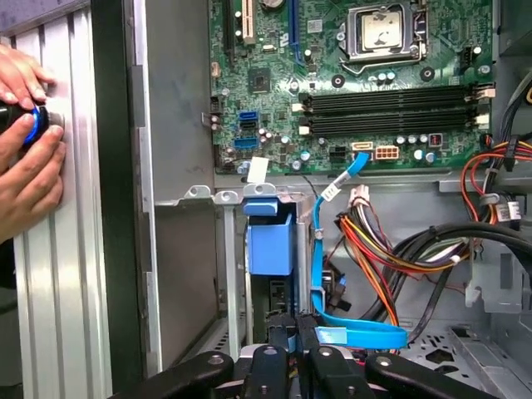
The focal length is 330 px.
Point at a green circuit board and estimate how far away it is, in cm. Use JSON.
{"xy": [263, 76], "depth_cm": 31.1}
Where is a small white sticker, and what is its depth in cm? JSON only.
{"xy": [314, 25], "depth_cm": 30.0}
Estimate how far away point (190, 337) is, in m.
0.26
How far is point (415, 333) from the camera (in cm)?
27.9
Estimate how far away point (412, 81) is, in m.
0.29
